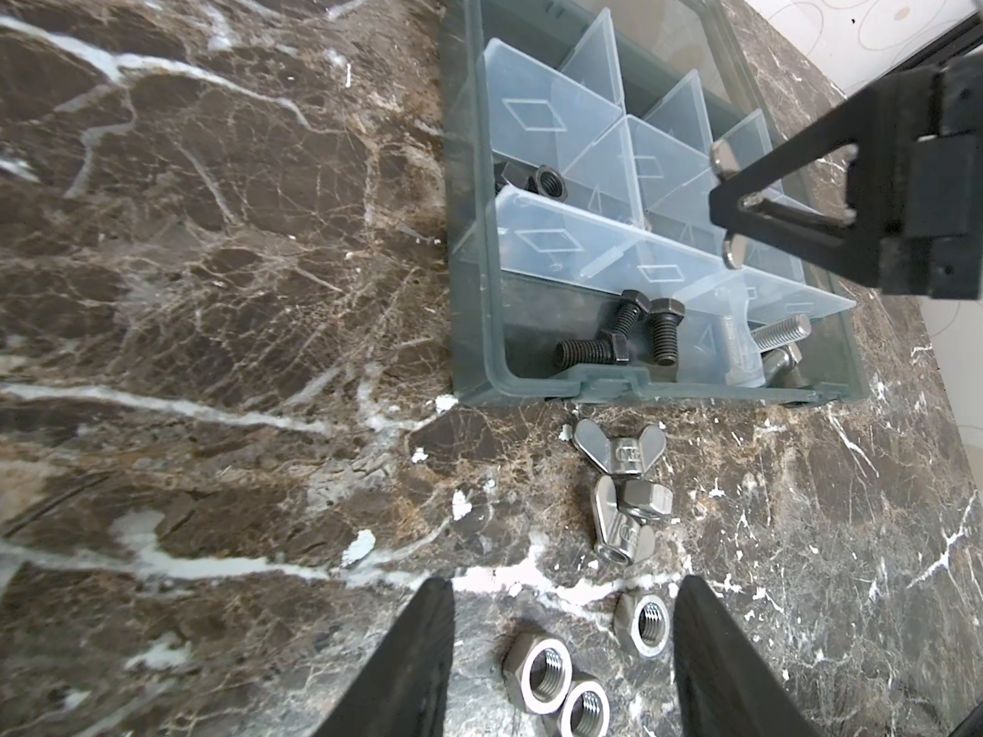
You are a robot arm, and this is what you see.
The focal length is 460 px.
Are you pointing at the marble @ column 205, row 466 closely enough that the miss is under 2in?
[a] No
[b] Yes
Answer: [a]
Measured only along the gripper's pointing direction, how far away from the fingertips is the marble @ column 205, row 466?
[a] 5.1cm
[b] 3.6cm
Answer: [a]
